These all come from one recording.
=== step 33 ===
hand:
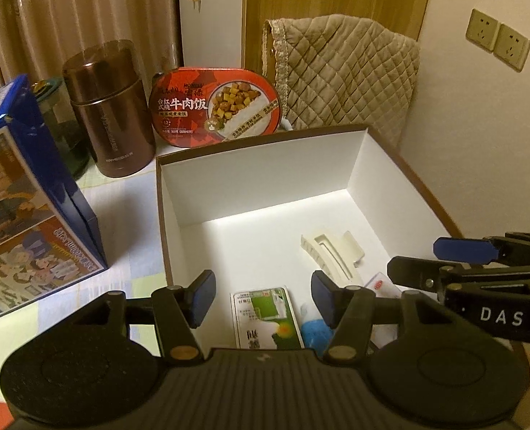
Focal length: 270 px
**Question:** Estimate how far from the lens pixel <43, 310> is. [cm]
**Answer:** Approximately 23.8 cm

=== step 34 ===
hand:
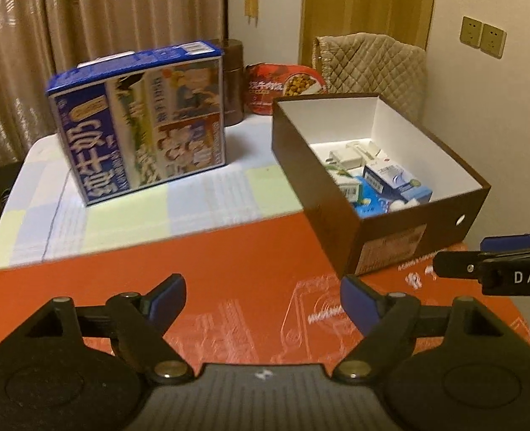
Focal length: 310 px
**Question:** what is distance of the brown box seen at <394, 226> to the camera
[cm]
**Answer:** Approximately 35.1 cm

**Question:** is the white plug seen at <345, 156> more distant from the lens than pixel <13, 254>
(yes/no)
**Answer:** Yes

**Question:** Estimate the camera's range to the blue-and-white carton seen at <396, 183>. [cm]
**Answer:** Approximately 50.0 cm

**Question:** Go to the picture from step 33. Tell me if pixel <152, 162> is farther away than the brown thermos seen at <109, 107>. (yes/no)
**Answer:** Yes

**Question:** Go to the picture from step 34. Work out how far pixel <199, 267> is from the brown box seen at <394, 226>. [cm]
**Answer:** Approximately 26.0 cm

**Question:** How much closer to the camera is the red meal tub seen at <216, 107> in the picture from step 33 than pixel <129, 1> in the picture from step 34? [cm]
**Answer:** 72.7 cm

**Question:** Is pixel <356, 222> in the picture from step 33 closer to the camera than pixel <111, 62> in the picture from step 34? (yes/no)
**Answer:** Yes

